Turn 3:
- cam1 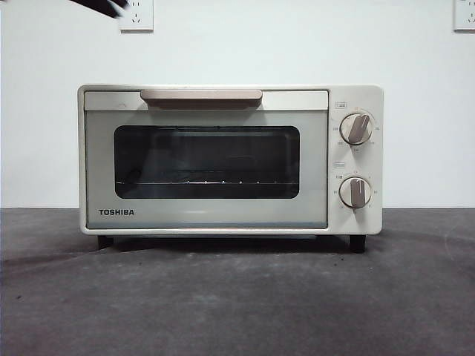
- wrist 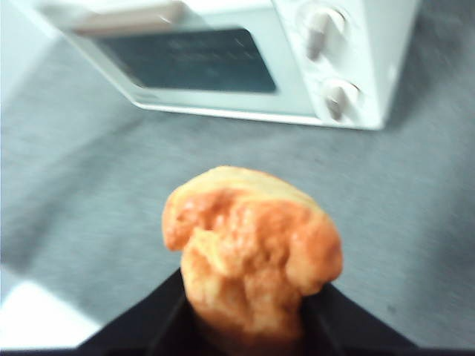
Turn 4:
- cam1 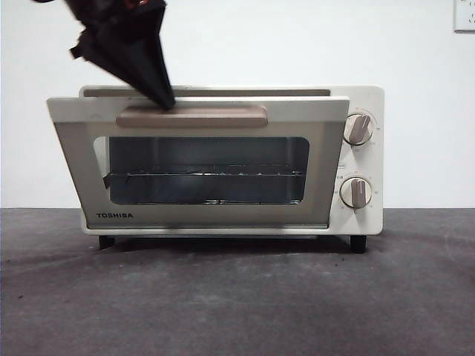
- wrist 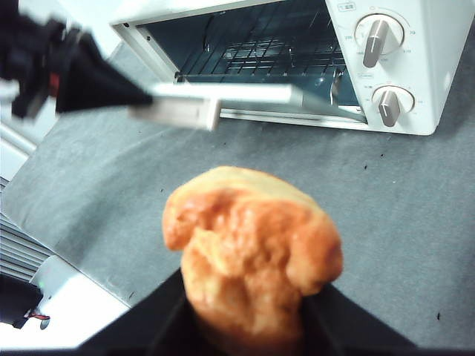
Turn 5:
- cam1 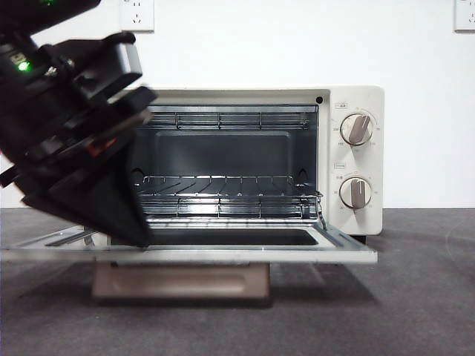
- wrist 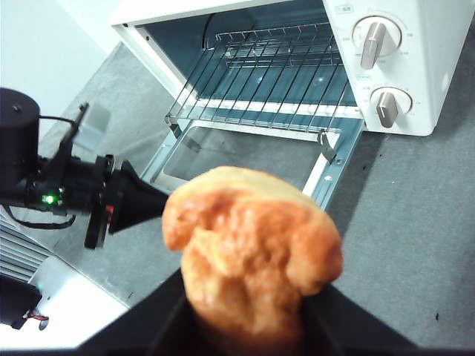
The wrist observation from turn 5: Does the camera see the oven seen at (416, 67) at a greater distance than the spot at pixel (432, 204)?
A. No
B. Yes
A
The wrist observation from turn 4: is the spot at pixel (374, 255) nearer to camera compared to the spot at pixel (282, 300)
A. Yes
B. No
B
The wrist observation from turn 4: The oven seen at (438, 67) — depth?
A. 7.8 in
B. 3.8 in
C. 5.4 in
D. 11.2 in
D
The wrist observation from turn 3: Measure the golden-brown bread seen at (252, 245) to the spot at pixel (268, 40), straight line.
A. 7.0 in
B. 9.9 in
B
